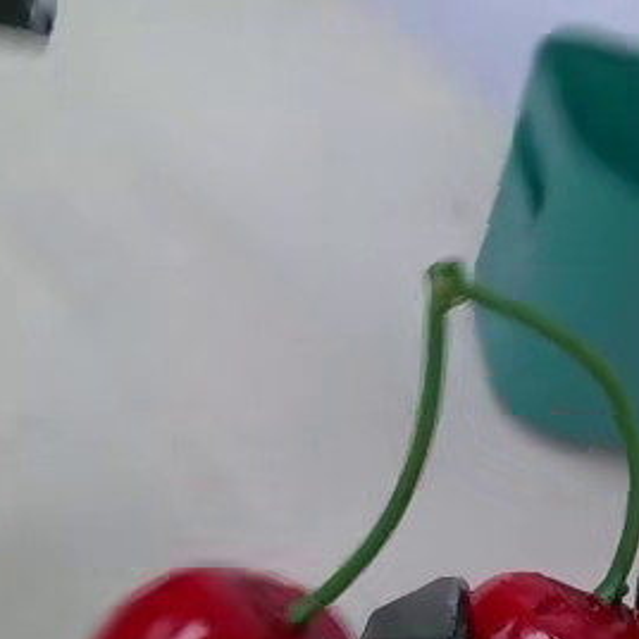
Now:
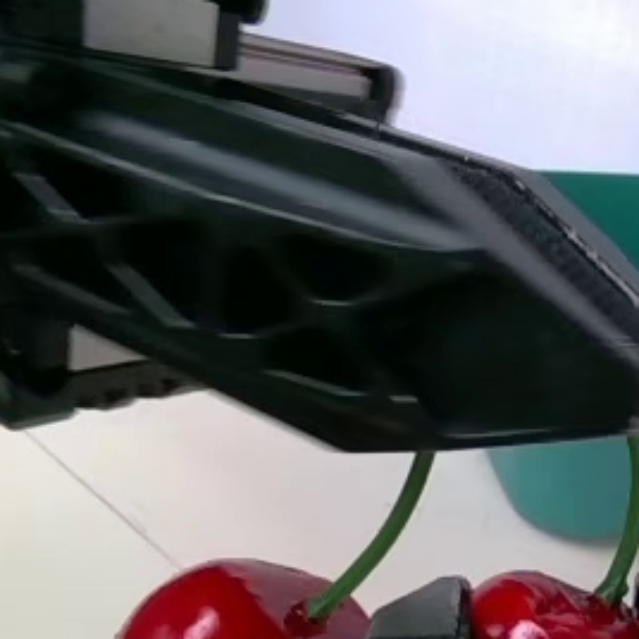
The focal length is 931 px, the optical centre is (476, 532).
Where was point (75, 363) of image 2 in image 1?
moved
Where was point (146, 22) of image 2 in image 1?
out of view
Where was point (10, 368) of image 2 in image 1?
moved
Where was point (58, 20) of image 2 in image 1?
out of view
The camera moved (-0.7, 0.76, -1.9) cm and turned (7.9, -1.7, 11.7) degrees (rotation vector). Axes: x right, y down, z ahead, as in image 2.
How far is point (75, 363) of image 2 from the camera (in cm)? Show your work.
In image 1: it moved, so can't triangulate
Estimated depth ≈ 10.9 cm
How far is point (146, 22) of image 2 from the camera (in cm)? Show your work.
In image 1: out of view, so can't triangulate
Estimated depth ≈ 10.4 cm
